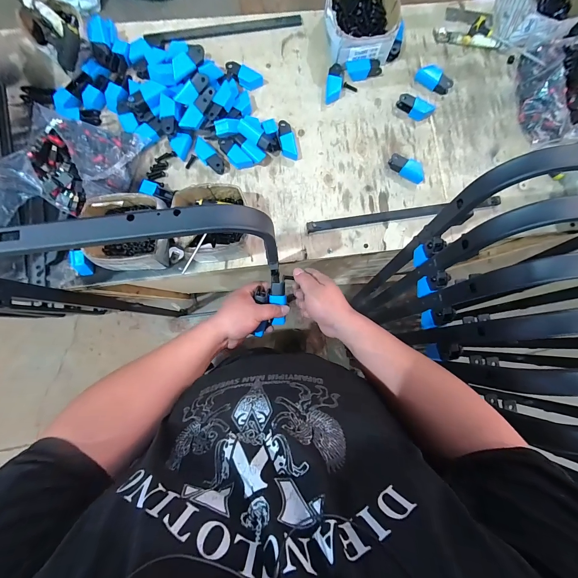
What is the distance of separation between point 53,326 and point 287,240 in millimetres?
1316

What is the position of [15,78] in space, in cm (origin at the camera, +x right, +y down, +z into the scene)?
(-62.5, -48.2, 64.8)

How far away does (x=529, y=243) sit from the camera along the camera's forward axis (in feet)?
2.85

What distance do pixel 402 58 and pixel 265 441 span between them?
2.989 ft

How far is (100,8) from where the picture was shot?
152.9 centimetres

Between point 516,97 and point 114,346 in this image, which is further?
point 114,346

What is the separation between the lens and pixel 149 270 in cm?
63.9

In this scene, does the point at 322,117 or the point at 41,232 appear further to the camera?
the point at 322,117

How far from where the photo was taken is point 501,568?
0.535ft

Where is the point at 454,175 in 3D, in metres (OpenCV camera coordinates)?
(0.401, -0.275, 0.687)

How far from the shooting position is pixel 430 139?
70.0cm

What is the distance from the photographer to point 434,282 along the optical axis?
0.52 metres

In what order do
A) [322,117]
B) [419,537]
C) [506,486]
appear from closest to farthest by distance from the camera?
[419,537] → [506,486] → [322,117]

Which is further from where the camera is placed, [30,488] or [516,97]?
[516,97]

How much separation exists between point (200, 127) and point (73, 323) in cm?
117.8

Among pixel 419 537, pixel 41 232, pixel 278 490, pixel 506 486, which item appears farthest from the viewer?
pixel 41 232

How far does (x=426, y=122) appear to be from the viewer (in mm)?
701

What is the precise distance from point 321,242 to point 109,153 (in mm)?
480

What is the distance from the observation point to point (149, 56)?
644 millimetres

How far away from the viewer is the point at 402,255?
650mm

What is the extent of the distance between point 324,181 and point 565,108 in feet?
2.08

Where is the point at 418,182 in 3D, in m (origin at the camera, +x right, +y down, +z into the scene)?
(0.308, -0.252, 0.671)

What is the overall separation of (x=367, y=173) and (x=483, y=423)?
0.56m
